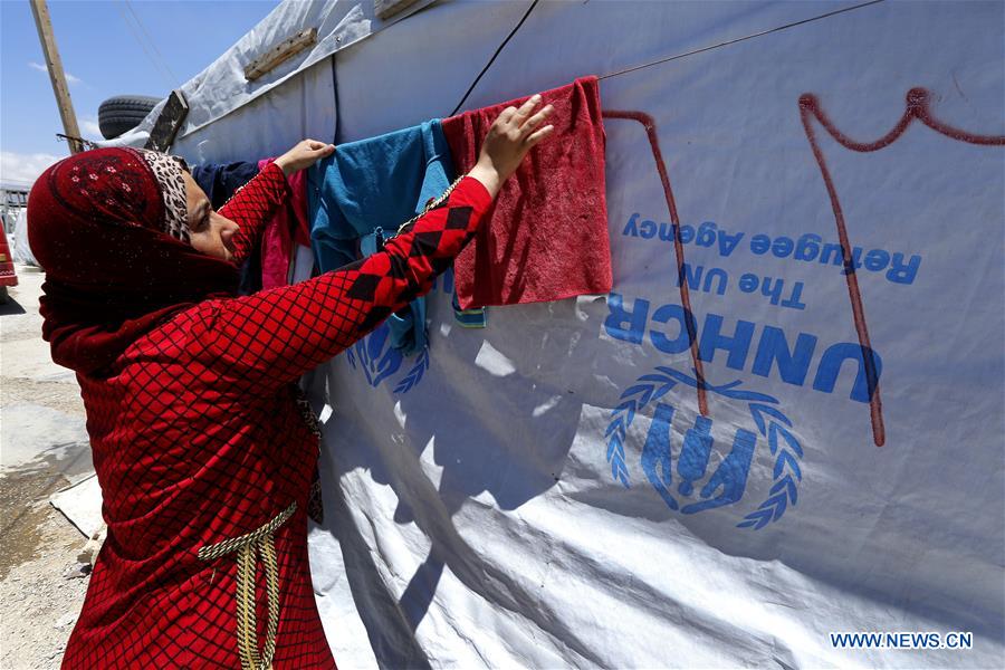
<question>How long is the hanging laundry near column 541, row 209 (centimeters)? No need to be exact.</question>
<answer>39</answer>
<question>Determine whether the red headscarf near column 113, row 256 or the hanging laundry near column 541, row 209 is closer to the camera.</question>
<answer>red headscarf</answer>
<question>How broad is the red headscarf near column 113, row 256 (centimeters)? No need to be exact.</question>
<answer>29</answer>
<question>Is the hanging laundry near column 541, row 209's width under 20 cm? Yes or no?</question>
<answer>No</answer>
